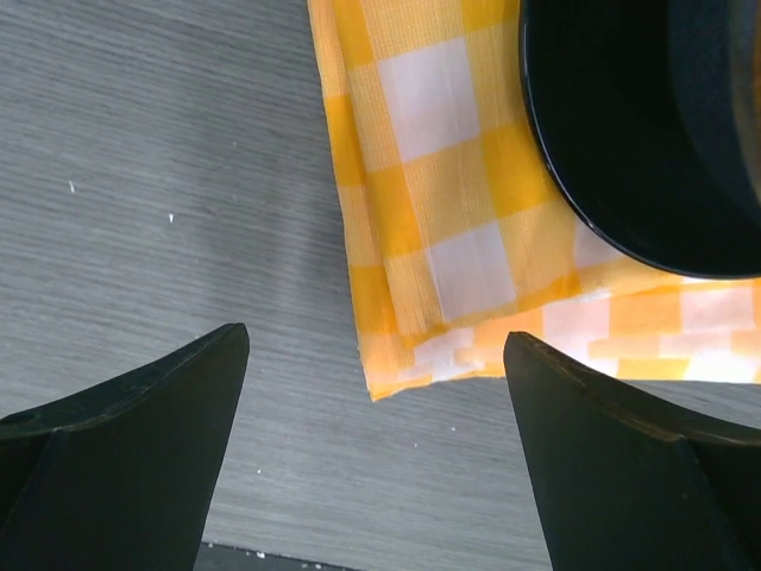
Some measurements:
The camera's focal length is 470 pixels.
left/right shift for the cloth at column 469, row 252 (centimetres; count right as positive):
3.2
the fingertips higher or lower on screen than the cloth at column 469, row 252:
lower
